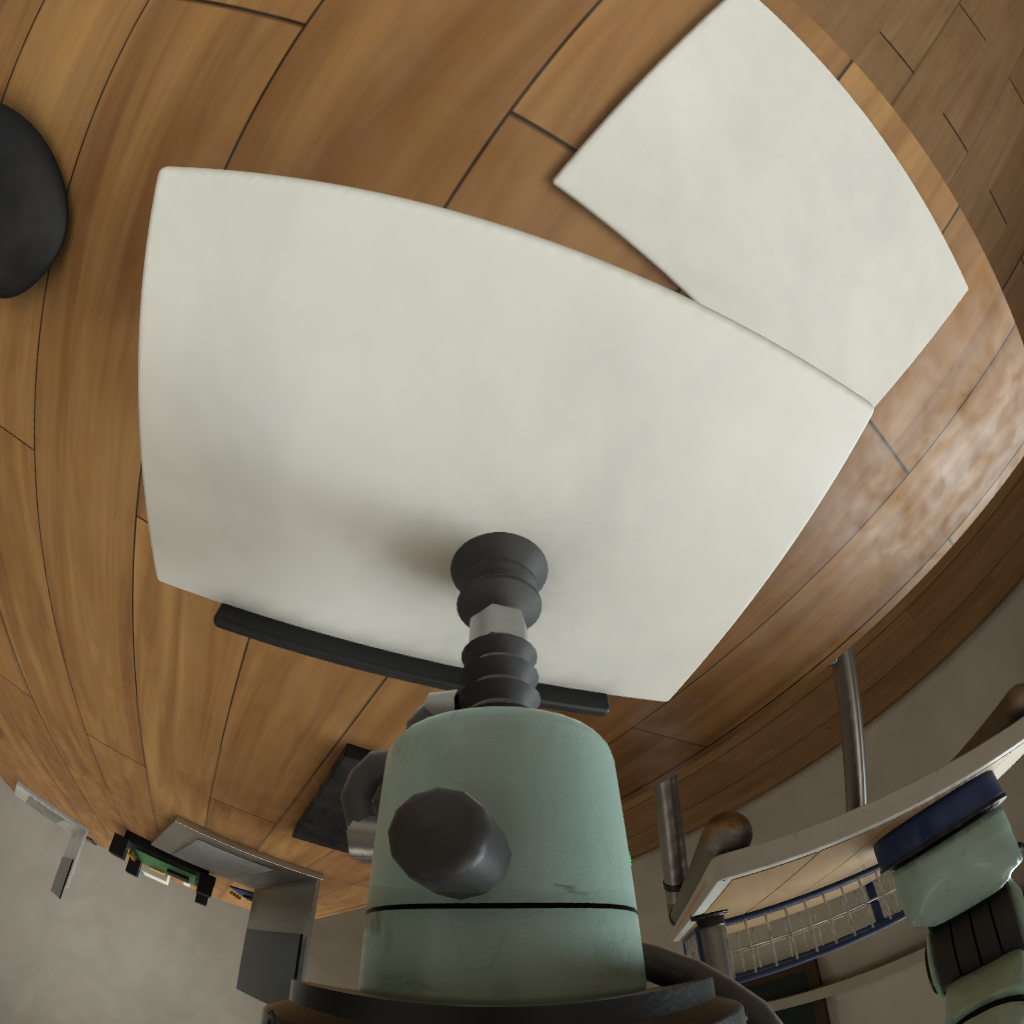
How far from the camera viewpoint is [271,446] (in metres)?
0.103

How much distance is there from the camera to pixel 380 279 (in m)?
0.084

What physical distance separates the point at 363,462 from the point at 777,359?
0.096 metres

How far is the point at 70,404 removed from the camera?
260 millimetres

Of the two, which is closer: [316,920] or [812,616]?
[812,616]

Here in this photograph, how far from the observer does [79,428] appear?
0.271m

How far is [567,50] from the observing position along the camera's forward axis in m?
0.168

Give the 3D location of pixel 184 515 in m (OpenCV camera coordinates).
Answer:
(-0.090, 0.001, 0.112)

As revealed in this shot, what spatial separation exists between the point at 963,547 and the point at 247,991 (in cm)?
292.6

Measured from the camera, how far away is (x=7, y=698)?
1.799ft

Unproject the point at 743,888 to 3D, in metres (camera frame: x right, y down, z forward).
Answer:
(0.235, 0.382, 0.350)

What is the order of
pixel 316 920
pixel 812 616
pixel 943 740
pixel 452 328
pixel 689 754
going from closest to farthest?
pixel 452 328 → pixel 812 616 → pixel 689 754 → pixel 943 740 → pixel 316 920

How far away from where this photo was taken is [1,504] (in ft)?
1.000

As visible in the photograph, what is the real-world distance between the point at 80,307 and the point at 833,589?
2.132 ft

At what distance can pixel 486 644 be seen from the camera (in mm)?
95

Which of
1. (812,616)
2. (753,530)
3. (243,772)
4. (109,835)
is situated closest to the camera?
(753,530)

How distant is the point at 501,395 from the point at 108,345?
32.3cm

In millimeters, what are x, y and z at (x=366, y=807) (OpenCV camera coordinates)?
(-26, 52, 73)

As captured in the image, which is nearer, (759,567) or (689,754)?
(759,567)

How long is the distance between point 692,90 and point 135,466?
440 mm

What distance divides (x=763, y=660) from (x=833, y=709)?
87.68 inches

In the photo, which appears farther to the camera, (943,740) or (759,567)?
(943,740)

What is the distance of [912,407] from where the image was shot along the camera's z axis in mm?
276
